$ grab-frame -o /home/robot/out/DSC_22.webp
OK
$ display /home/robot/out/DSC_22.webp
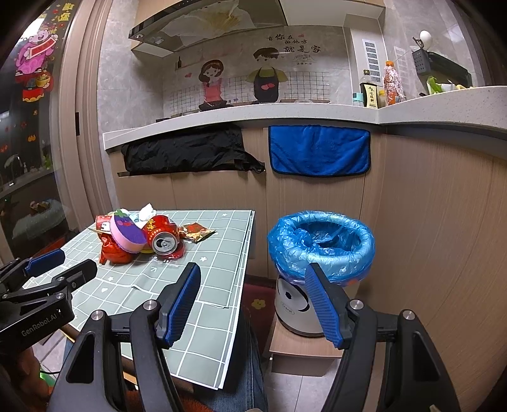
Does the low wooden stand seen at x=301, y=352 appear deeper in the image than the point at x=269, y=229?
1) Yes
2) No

2

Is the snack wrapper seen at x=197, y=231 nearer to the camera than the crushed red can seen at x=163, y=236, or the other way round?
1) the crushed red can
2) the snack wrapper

1

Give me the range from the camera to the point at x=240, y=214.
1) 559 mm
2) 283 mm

1

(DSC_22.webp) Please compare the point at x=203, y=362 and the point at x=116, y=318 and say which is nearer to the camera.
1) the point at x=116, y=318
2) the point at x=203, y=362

1

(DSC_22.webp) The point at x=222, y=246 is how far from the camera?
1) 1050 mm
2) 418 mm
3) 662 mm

2

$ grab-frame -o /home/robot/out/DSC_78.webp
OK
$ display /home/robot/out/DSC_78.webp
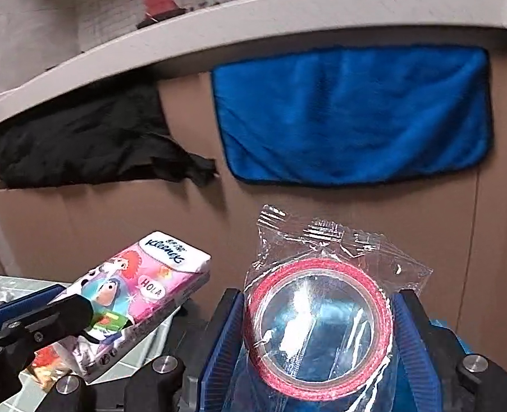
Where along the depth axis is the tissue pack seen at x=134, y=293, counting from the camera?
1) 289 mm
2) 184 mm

2

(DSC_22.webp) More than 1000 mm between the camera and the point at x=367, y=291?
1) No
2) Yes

1

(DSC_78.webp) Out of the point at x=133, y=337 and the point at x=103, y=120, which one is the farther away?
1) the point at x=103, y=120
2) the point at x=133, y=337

1

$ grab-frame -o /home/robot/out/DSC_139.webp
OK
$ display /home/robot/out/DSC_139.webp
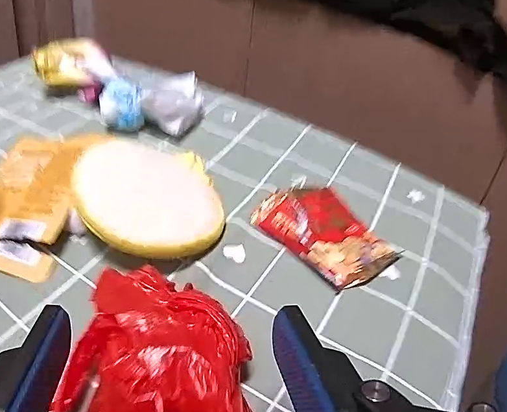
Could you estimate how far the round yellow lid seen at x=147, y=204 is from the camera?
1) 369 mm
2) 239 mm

2

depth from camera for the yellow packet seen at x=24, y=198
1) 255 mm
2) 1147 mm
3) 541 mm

1

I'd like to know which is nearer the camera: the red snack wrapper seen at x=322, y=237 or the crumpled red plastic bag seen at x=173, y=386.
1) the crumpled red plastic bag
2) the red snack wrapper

1

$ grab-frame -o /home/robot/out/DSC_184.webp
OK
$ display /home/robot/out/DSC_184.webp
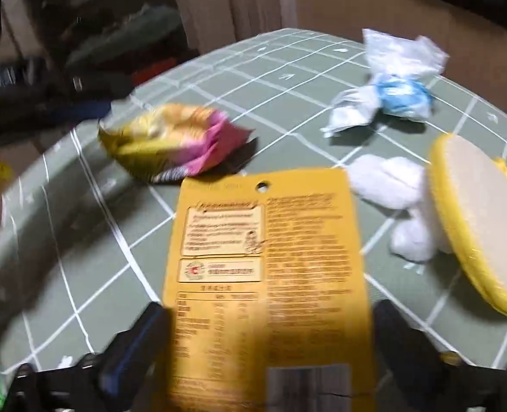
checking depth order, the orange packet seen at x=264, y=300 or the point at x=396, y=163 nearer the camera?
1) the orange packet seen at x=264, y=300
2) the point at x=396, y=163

1

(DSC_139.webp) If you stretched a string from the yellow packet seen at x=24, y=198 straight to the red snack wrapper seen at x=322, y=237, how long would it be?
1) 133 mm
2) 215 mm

2

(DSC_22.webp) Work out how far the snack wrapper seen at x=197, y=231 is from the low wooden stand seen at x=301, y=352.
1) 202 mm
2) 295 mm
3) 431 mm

3

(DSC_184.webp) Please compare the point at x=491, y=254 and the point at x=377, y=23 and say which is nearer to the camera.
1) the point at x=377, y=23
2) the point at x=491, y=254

2

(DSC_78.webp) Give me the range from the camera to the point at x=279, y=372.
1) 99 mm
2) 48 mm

1

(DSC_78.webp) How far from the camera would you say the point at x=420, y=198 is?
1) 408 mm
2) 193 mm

1

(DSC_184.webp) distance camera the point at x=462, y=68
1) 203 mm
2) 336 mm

2

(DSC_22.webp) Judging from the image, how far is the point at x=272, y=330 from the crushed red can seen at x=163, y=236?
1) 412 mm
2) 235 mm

1

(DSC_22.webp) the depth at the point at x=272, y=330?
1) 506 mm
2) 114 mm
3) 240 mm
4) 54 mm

1

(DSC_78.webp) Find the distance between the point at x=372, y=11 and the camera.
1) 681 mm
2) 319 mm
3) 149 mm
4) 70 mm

2

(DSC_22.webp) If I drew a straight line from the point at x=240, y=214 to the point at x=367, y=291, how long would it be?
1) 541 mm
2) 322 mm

1

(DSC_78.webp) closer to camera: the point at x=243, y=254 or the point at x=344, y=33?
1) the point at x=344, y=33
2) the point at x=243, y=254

1

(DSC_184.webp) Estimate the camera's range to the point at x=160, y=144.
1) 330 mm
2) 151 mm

2

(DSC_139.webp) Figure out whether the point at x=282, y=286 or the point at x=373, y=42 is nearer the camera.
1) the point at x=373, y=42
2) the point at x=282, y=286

2

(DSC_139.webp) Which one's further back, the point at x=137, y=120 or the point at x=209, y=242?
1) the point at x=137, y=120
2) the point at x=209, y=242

1

